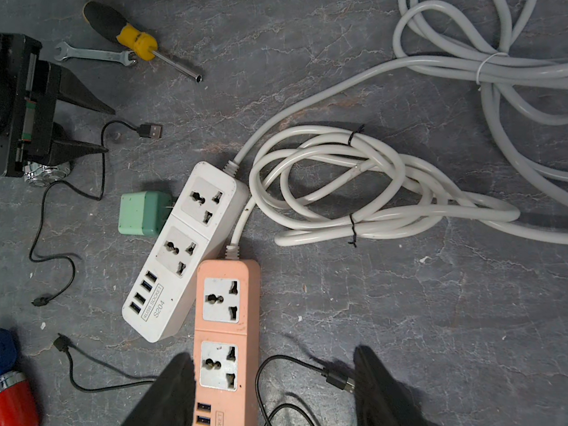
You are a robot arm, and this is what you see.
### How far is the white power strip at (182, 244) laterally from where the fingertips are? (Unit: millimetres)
82 millimetres left

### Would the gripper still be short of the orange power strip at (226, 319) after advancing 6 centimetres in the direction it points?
yep

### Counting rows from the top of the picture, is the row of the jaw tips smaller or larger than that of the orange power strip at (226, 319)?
larger

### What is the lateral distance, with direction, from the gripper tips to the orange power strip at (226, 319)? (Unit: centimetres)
3.9 centimetres left

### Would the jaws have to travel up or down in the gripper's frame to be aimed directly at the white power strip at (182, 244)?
down

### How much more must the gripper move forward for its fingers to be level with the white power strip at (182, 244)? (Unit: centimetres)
16.9 centimetres

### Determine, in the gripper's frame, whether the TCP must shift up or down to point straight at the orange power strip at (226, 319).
down

